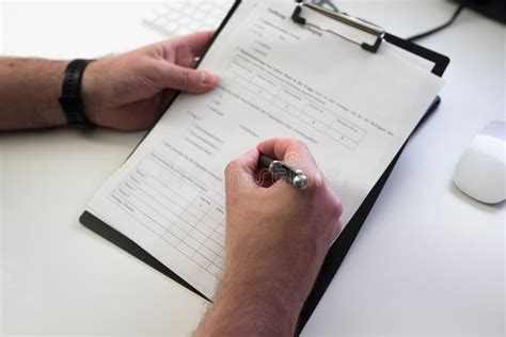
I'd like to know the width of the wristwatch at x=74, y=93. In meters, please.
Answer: 0.019 m
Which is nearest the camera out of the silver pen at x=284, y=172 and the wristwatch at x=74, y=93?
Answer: The silver pen
